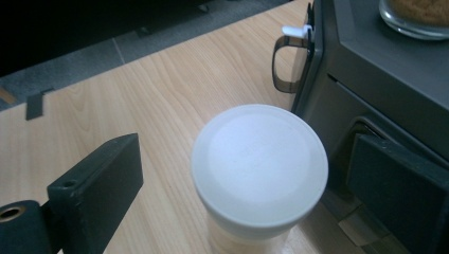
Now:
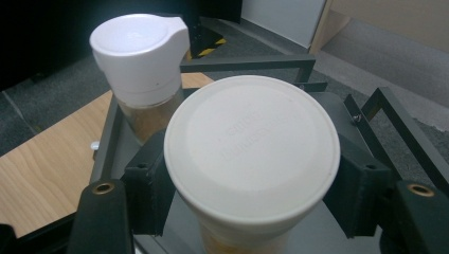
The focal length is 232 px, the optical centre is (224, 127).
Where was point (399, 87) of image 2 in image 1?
out of view
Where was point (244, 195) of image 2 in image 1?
moved
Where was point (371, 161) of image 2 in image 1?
on the gripper
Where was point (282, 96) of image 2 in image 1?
moved
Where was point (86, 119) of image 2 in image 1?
[196, 52]
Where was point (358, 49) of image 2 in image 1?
out of view
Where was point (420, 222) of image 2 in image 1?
on the gripper
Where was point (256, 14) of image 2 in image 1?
out of view
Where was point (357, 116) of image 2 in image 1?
out of view
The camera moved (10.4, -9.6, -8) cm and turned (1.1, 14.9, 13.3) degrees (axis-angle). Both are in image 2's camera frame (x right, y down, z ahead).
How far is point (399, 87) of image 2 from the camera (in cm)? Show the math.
Same point in image 1: out of view, so can't triangulate
Depth ≈ 153.0 cm
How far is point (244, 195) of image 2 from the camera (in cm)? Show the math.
Same point in image 1: it moved, so can't triangulate
Depth ≈ 6.7 cm
